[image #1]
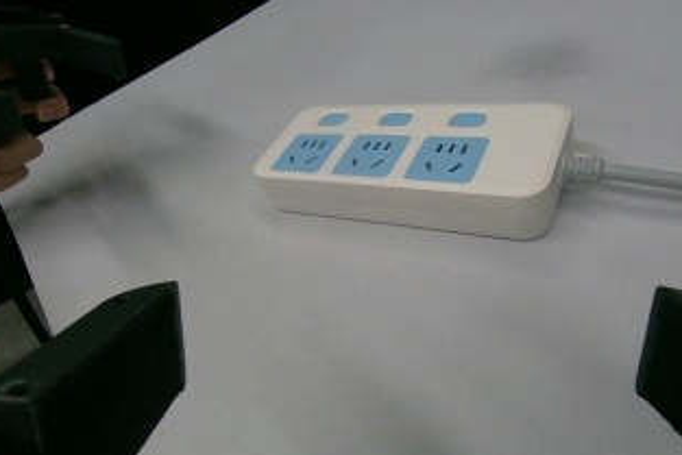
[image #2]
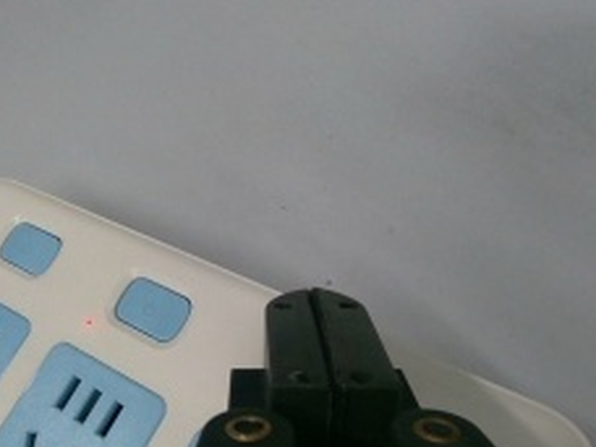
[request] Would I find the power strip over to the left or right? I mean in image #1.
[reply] Right
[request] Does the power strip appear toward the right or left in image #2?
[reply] Left
